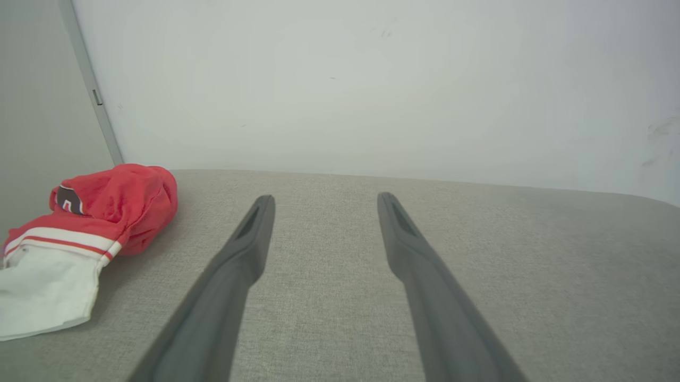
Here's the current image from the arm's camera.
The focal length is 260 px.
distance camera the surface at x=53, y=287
The depth is 21.2 centimetres.
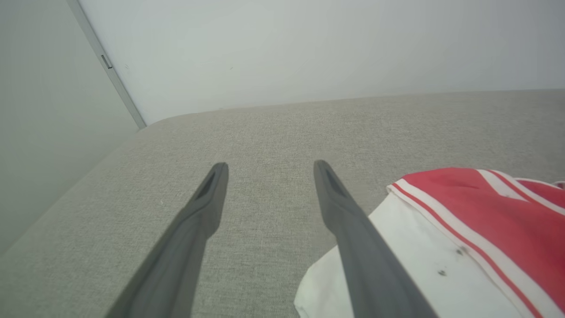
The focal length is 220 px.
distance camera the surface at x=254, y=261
The depth is 16.9 centimetres.
